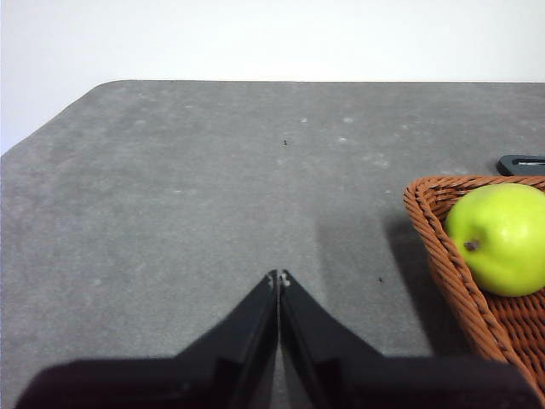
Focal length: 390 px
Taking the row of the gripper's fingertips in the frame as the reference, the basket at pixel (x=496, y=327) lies below it.
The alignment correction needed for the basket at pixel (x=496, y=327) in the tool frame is 4 inches right and 2 inches down.
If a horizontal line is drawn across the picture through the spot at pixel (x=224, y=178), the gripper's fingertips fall below it.
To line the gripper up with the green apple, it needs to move 5 inches right.
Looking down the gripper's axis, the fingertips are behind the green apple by 4 inches.
